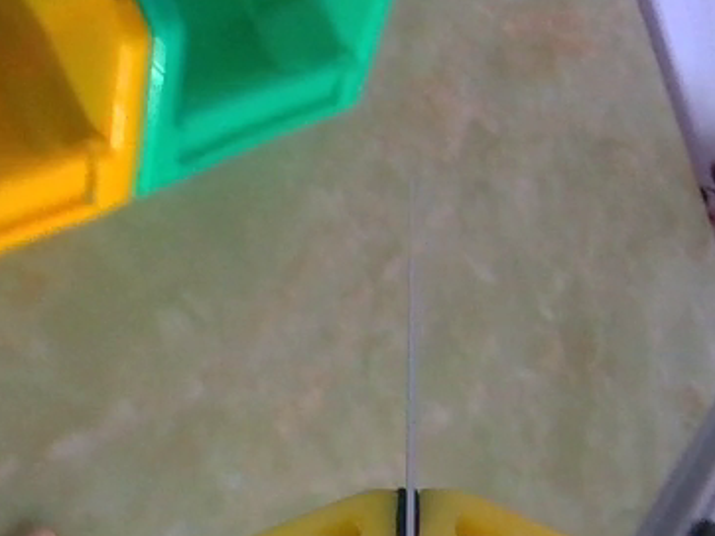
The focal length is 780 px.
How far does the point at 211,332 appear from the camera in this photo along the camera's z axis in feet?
1.04

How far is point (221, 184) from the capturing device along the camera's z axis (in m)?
0.33

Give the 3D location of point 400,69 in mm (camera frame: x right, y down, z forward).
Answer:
(24, -108, 417)

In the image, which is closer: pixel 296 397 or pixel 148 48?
pixel 148 48

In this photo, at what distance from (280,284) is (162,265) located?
0.06 metres

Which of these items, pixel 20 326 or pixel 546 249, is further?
pixel 546 249

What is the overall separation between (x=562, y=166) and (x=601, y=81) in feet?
0.33

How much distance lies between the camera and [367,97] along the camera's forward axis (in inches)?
15.60

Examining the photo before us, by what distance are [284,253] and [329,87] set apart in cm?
7.5

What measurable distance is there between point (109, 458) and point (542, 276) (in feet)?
0.96

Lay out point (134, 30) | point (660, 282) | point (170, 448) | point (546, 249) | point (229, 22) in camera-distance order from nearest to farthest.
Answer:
point (134, 30), point (170, 448), point (229, 22), point (546, 249), point (660, 282)

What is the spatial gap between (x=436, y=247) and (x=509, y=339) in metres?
0.08

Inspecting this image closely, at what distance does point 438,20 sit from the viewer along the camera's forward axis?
1.461 ft

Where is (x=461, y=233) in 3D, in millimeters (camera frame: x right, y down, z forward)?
(59, -20, 433)

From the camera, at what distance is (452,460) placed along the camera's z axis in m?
0.40

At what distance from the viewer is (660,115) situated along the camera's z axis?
0.64 metres

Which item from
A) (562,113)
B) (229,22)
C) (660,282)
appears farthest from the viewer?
(660,282)

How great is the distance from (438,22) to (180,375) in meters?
0.26

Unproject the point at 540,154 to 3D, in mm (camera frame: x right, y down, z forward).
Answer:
(120, -74, 499)

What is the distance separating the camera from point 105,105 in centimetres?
23.7

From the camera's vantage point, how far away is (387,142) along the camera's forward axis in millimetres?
402

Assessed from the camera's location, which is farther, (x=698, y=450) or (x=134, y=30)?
(x=698, y=450)

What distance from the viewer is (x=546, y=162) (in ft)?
1.65
